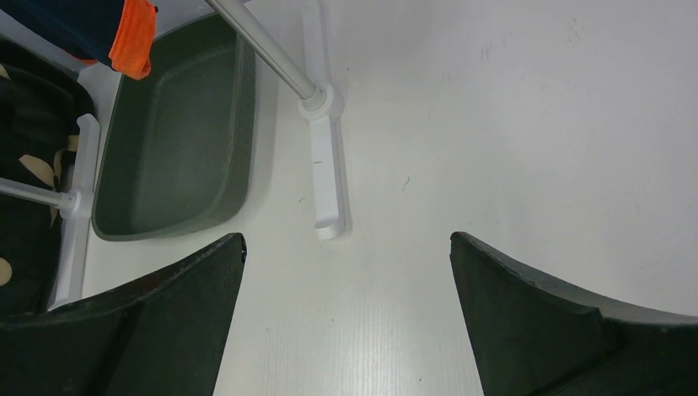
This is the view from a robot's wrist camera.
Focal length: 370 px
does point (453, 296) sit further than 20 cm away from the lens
yes
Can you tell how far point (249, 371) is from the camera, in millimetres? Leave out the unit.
417
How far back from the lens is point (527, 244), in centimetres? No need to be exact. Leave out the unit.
34
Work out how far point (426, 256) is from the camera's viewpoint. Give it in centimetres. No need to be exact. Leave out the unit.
38
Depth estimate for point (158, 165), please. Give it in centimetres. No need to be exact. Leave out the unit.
59
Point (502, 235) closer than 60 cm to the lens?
yes
